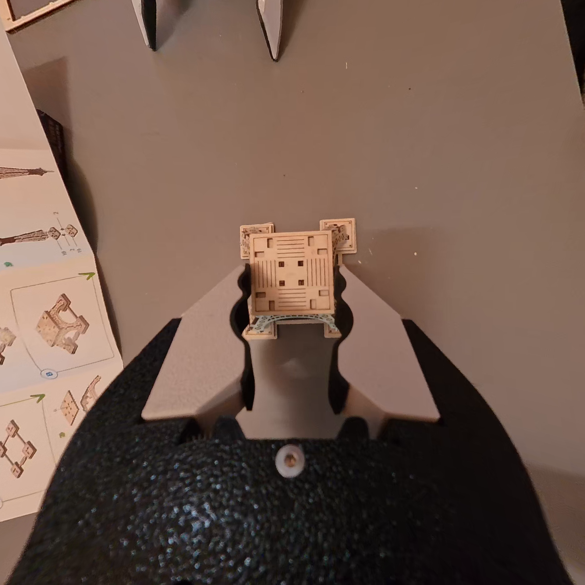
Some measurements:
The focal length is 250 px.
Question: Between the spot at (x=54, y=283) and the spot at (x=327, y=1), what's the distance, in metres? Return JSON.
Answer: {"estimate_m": 0.297}

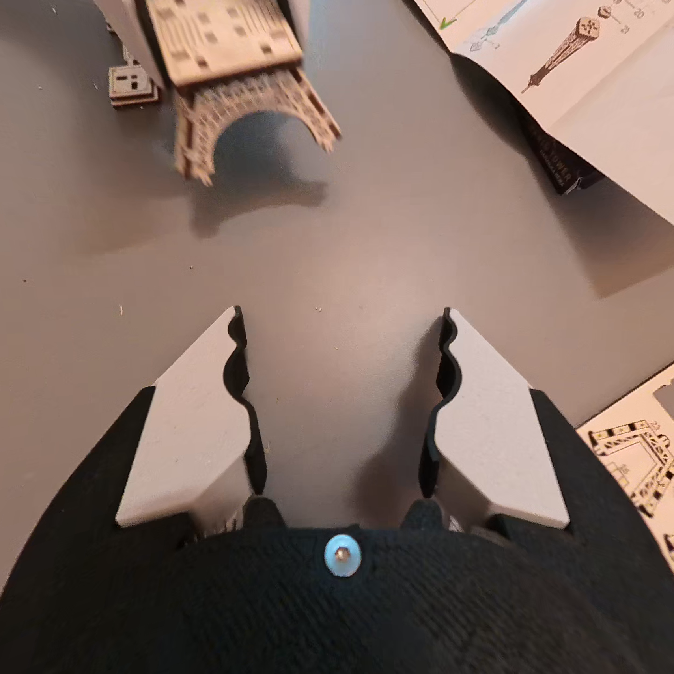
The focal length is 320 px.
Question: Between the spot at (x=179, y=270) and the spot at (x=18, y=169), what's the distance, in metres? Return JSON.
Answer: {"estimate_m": 0.108}

